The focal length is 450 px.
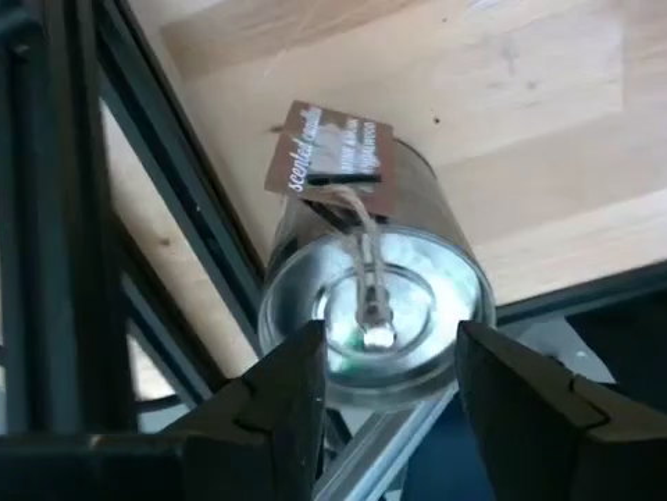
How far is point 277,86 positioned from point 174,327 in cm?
14.1

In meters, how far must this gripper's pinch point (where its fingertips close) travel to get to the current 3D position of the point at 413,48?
0.131

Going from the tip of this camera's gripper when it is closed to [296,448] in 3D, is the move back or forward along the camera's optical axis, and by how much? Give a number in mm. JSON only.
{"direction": "back", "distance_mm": 35}

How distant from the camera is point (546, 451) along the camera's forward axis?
0.214ft

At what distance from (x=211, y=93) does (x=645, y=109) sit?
19.2cm

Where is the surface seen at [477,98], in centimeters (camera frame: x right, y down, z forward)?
(6.3, -6.7, 19.5)

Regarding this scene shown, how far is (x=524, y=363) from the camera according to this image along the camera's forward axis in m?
0.078

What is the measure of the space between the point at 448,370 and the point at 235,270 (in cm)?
13.2

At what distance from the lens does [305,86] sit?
0.196 meters

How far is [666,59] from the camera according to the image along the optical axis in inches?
7.25

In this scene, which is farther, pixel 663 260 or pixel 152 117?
pixel 663 260

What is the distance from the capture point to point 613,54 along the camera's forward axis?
184 mm

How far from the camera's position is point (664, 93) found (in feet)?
0.628

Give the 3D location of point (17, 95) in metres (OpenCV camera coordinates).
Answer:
(-0.105, -0.051, 0.151)

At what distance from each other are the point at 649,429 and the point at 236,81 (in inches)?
7.42

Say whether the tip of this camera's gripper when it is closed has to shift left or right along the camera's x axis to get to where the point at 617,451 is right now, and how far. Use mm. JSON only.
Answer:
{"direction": "right", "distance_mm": 20}

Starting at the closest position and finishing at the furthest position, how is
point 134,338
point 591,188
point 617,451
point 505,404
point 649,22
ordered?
point 617,451
point 505,404
point 649,22
point 591,188
point 134,338

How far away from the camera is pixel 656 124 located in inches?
7.81

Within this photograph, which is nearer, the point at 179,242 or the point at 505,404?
the point at 505,404

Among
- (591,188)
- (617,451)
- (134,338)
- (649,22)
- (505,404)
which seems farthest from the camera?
(134,338)

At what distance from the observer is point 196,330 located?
0.257 metres

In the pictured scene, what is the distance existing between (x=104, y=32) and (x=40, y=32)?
28 millimetres

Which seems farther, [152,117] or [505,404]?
[152,117]

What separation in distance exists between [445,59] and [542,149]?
63 mm

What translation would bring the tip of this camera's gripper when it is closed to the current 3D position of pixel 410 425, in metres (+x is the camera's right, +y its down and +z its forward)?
(0.027, 0.070, 0.122)

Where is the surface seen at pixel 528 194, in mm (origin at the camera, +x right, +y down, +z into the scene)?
(96, -28, 219)

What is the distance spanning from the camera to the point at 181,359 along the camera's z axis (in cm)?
25.5
